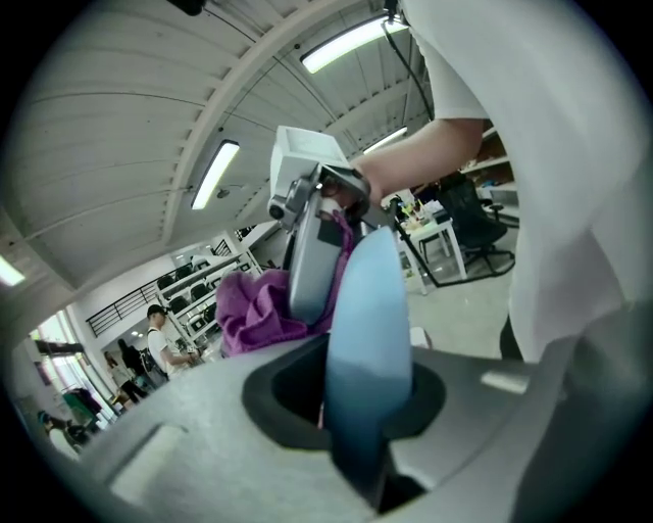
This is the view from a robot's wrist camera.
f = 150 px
**Taking 0.6 m as the threshold, is the point at <454, 226> beyond it from the camera?**
yes

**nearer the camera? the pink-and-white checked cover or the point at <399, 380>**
not in the image

**What's the straight distance from the point at <401, 294> over to the point at <210, 214> in m? Leave out the unit.**
3.276

